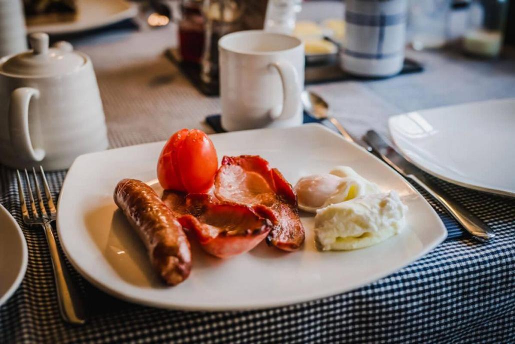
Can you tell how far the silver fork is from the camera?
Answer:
about 58 cm
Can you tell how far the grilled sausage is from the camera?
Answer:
about 55 cm
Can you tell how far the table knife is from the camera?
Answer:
about 69 cm
